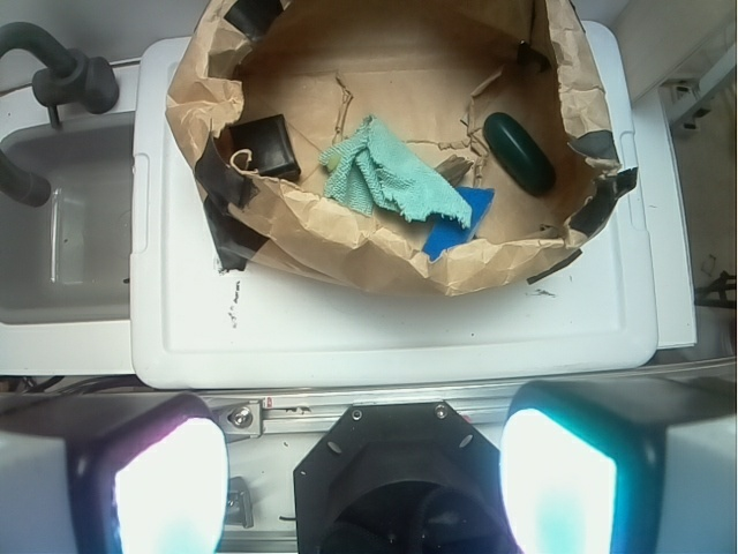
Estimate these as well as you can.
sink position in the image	(58,231)
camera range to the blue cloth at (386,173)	26.0 centimetres.
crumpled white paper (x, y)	Not visible.
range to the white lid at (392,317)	28.0 centimetres.
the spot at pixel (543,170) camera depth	27.1 centimetres.
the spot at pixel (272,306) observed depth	28.2 centimetres.
